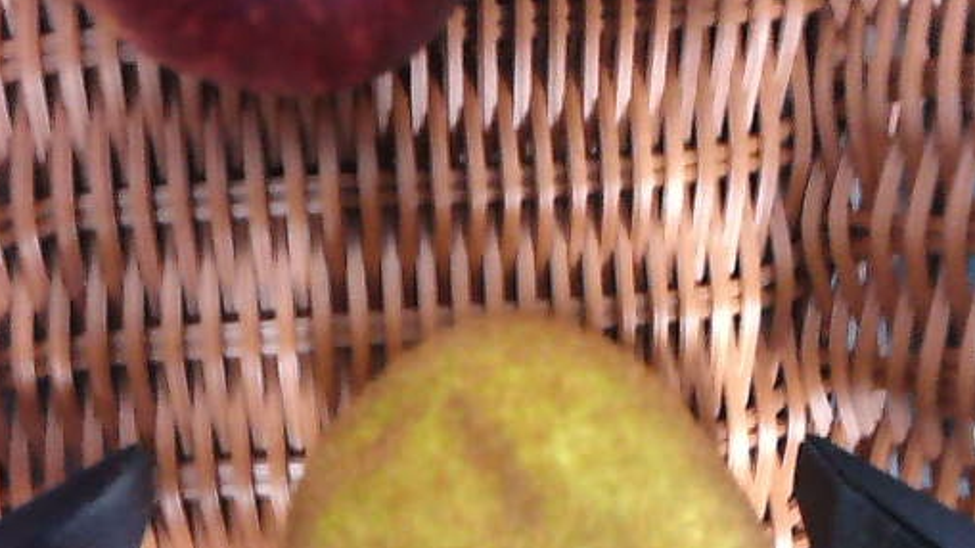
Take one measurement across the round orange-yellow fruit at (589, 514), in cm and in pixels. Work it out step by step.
Actual span ≈ 5.4 cm
Opposite edges: (292, 514), (753, 514)
Span in the image = 753 − 292 = 461 px
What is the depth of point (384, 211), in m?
0.133
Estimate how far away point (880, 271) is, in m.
0.129
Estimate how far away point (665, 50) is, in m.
0.134
